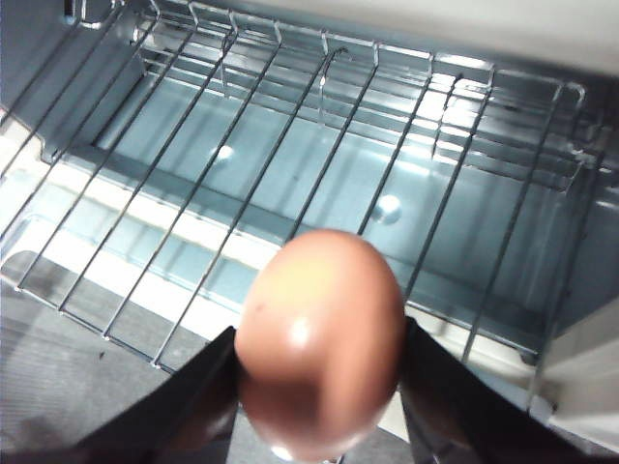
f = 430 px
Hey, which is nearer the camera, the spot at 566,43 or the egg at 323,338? The egg at 323,338.
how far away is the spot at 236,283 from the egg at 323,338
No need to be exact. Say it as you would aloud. Twelve centimetres.
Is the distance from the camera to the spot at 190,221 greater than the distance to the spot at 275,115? No.
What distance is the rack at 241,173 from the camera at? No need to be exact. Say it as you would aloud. Twenty-five centimetres.
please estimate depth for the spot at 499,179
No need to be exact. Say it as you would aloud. Twenty-three centimetres.
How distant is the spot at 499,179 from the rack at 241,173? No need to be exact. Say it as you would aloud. Fourteen centimetres.
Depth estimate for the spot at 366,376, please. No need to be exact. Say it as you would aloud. Ten centimetres.
